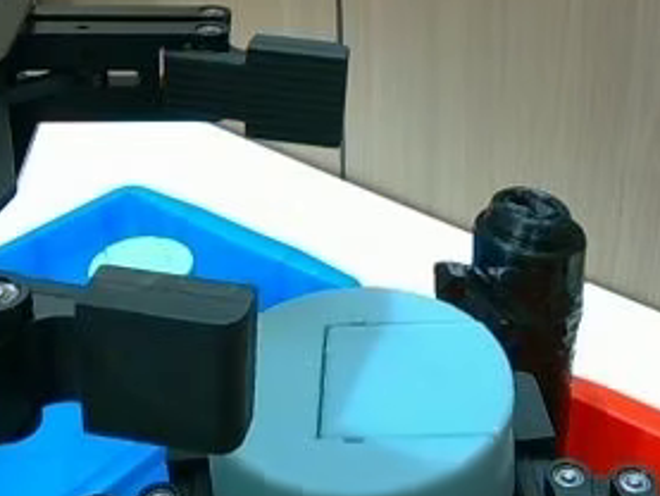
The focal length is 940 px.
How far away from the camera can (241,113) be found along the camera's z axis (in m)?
0.17

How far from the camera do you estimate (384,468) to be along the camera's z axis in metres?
0.13

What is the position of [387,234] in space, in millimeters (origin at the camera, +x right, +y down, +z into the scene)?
(39, -10, 636)

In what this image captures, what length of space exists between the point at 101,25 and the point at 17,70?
0.058ft

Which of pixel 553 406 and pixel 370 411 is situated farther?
pixel 553 406

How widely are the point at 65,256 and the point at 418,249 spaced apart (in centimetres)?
22.7

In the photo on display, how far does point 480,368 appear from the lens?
14.1cm

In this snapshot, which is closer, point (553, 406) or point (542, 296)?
point (542, 296)

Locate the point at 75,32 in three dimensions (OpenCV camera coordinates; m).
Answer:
(-0.046, -0.039, 0.165)

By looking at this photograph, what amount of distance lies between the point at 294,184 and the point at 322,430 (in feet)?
1.87

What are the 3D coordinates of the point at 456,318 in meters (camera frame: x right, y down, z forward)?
(0.020, 0.011, 0.148)

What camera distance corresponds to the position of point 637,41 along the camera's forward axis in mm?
494

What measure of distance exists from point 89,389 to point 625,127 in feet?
1.52

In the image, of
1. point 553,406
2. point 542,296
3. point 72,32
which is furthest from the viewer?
point 553,406

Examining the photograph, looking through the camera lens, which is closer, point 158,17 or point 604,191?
point 158,17

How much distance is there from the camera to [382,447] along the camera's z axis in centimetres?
12.9

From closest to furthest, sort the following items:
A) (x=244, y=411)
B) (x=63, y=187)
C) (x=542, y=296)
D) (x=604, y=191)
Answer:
1. (x=244, y=411)
2. (x=542, y=296)
3. (x=604, y=191)
4. (x=63, y=187)

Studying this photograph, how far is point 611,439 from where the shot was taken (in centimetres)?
38.8

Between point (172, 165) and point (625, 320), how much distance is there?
35.7 cm

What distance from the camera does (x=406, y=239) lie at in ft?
2.07

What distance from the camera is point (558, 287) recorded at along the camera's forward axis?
32.9 cm

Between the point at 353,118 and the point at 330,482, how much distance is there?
55.7cm

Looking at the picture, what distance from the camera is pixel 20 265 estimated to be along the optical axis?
497mm
